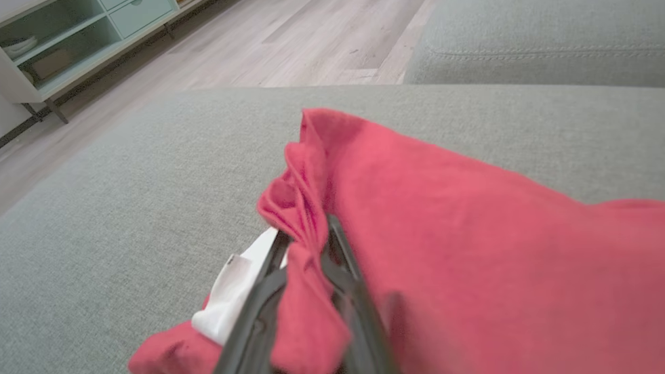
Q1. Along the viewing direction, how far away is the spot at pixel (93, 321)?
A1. It's roughly 18.1 centimeters from the lens.

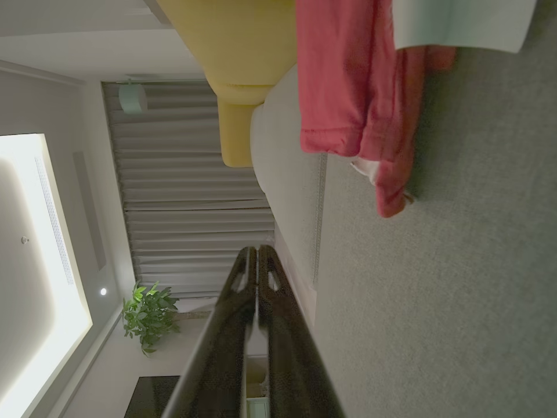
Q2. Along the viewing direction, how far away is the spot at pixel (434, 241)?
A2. It's roughly 17.0 centimeters from the lens.

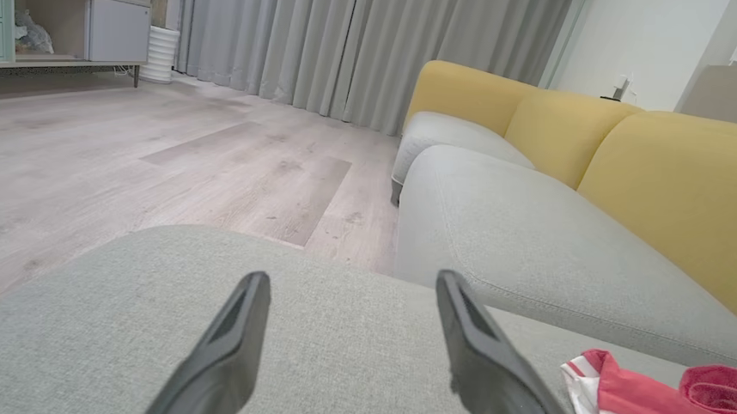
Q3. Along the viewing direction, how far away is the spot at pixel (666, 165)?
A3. It's roughly 115.8 centimeters from the lens.

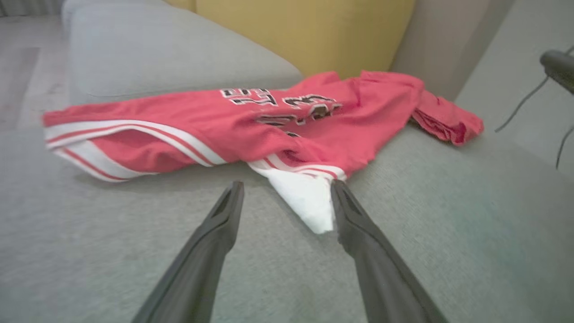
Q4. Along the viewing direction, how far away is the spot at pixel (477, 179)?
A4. It's roughly 26.7 centimeters from the lens.

